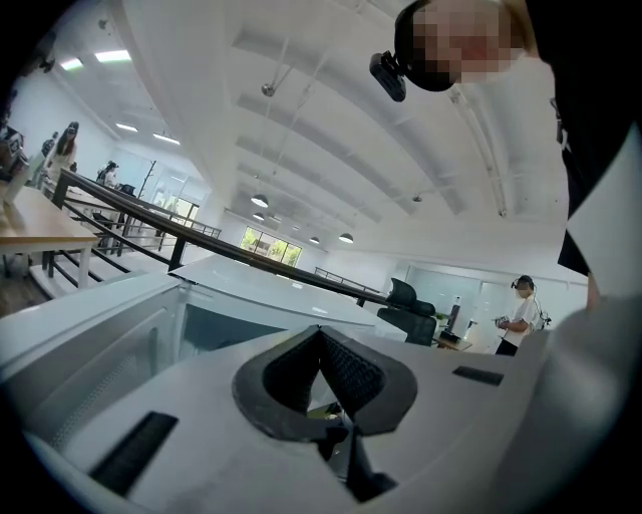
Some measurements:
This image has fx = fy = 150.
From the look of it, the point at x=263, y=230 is 5.55 m from the camera.
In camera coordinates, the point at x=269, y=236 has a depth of 5.60 m.
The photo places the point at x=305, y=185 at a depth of 4.73 m.
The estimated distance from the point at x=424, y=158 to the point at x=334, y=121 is 1.91 m.
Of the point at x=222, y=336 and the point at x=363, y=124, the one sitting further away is the point at x=363, y=124.
